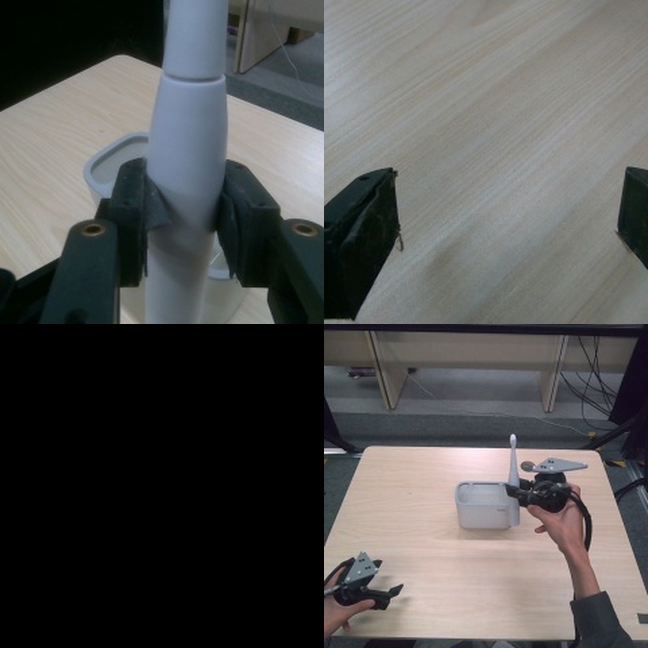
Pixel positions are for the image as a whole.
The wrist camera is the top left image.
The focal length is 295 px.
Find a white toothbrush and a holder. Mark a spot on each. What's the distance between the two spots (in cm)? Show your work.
White toothbrush: at (186, 176), depth ~ 8.4 cm
Holder: at (104, 162), depth ~ 25.7 cm
Difference in the image plane ~ 5.2 cm
Depth difference = 25.7 - 8.4 = 17.3 cm
Total distance = sqrt(difference in the image plane**2 + depth difference**2) = sqrt(5.2**2 + 17.3**2) = 18.1 cm
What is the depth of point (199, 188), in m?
0.09
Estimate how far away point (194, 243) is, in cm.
9.4
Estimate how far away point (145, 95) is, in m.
0.52
